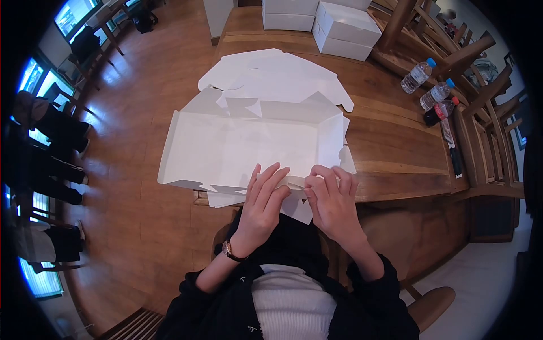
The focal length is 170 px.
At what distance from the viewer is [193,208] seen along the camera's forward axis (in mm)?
1027

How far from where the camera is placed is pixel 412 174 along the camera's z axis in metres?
0.357

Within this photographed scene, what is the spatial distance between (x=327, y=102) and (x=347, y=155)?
0.426 ft

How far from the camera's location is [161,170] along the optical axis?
0.293 meters

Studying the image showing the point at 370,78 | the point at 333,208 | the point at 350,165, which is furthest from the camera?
the point at 370,78

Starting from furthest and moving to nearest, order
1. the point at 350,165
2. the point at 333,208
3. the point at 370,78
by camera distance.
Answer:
the point at 370,78
the point at 350,165
the point at 333,208

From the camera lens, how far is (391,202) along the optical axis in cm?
79.4

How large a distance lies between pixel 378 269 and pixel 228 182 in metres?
0.364

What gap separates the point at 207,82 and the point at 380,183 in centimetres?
48.5

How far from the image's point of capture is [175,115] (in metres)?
0.316

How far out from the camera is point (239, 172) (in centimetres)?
32.9

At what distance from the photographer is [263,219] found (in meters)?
0.248

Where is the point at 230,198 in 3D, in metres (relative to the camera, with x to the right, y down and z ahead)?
(-0.077, 0.047, 0.317)

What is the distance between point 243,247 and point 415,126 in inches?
22.98

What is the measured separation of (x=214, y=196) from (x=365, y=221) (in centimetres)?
72.6

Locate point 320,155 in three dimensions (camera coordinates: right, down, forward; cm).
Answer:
(9.8, -3.4, 33.7)

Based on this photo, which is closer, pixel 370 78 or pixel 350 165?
pixel 350 165

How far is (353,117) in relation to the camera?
38.0 centimetres

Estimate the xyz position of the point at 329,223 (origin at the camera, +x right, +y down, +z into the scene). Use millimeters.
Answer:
(92, 79, 256)

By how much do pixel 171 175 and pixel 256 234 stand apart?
19.9cm

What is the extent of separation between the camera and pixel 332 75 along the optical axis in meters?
0.400
